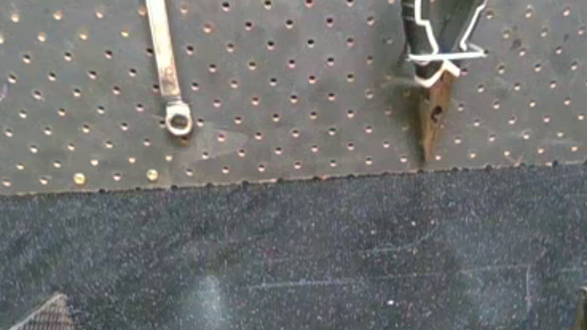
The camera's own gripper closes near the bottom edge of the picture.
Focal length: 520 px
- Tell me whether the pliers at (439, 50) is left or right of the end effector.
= right
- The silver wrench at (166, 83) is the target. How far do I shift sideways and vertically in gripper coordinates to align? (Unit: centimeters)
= left: 11.0; down: 4.9
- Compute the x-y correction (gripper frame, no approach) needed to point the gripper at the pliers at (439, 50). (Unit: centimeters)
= right: 6.3; down: 2.2
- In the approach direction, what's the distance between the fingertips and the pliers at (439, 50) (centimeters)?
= 23.8
